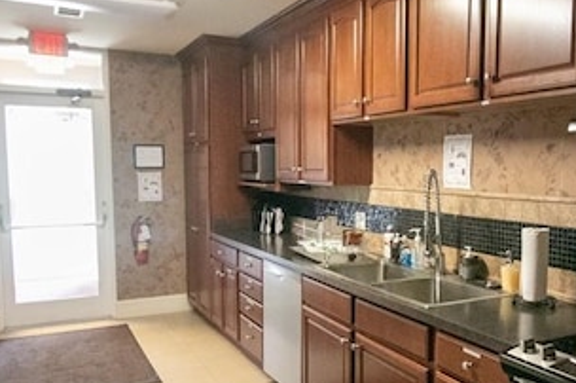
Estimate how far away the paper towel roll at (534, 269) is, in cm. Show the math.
Edge pixels: (535, 226), (532, 303)
Actual span ≈ 30.3 cm
Span in the image = √((535 - 532)² + (303 - 226)²) = 77 px
Focal length ≈ 580 px
Distance = focal length · actual span / span in the image = 580 · 30.3 / 77 = 228.2 cm
